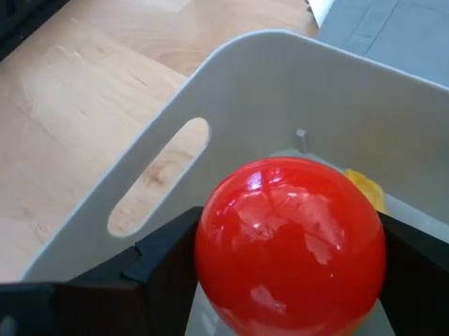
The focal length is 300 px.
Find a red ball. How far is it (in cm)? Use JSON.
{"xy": [289, 245], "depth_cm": 6.9}
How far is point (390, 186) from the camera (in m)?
0.148
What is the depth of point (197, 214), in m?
0.098
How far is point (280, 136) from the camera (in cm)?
16.2
